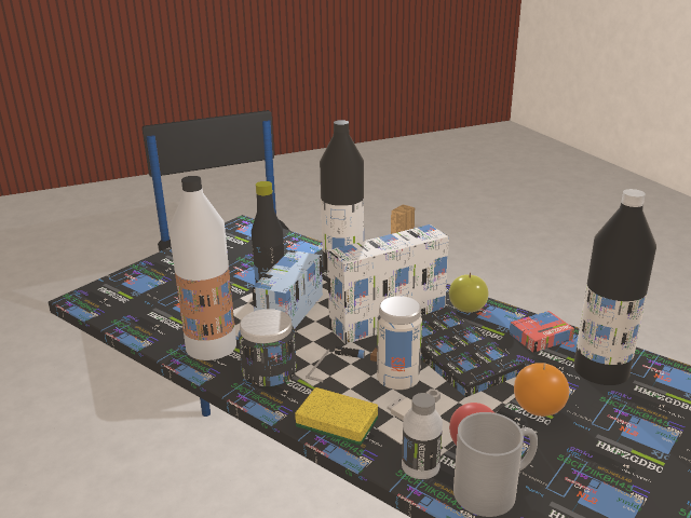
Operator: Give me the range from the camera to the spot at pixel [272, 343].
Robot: 1.086 metres
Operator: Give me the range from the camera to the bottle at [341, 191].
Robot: 1.377 metres
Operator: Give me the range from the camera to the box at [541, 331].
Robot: 1.213 metres
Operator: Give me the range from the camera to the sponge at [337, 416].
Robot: 1.018 metres
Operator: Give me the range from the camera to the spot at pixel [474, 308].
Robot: 1.292 metres
